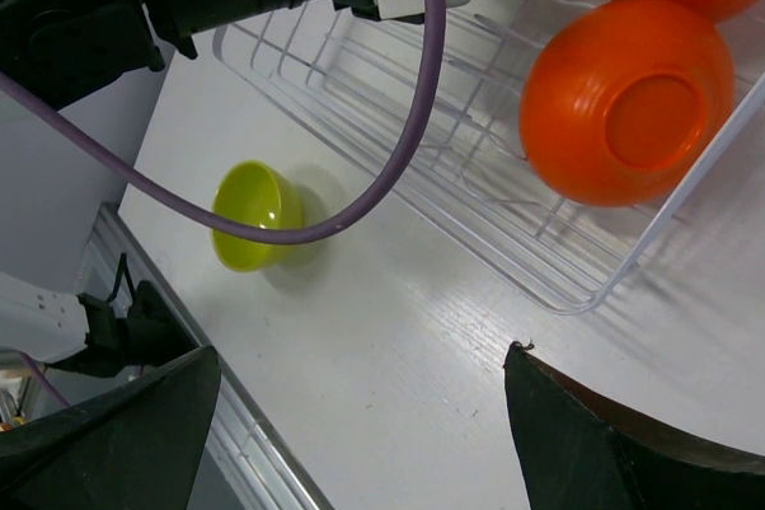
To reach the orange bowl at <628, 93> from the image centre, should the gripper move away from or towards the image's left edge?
away from
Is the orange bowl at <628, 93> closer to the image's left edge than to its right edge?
no
